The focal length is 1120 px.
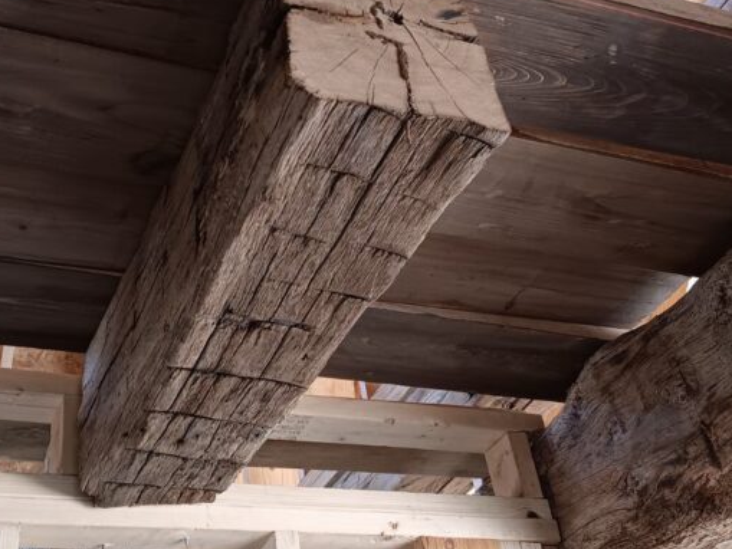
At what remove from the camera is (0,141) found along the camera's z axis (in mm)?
1404

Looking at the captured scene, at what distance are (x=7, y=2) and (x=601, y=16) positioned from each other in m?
0.69

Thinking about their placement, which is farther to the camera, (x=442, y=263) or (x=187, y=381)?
(x=442, y=263)

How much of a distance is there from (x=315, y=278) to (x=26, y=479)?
83cm

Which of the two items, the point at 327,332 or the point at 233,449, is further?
the point at 233,449

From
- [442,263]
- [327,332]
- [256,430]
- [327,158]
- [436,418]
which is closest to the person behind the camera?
[327,158]

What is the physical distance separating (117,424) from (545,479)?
908mm

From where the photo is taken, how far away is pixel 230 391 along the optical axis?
1.38 meters

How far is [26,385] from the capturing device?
192 cm

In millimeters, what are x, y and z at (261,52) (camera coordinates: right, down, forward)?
(-103, -218, 1087)

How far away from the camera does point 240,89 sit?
3.77 ft

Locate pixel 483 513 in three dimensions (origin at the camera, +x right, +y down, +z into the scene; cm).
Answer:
(21, 43, 203)

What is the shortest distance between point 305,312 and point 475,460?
3.71 feet

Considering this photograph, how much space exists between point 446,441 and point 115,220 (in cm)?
90

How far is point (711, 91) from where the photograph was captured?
1.50m

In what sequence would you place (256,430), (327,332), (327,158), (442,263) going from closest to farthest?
(327,158) < (327,332) < (256,430) < (442,263)

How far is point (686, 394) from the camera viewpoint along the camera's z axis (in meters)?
1.74

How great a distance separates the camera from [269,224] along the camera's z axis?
108 cm

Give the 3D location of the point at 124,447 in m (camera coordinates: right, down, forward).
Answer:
(-0.33, 0.24, 1.54)

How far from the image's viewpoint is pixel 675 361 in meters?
1.78

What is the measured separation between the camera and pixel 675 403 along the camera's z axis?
1765mm

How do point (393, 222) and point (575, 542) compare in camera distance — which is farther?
point (575, 542)

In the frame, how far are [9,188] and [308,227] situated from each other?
0.60m
